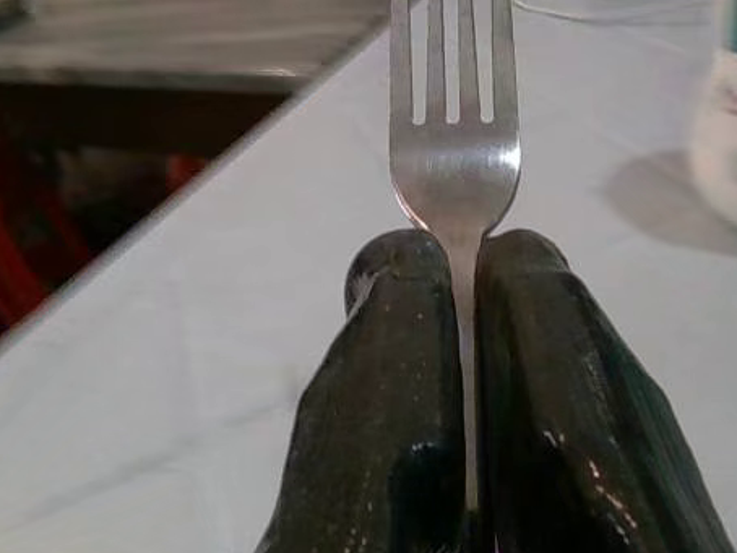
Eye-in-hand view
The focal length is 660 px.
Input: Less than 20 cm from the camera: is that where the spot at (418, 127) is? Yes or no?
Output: yes
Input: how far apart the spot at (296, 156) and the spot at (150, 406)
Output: approx. 17.2 cm
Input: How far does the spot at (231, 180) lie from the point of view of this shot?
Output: approx. 32.5 cm
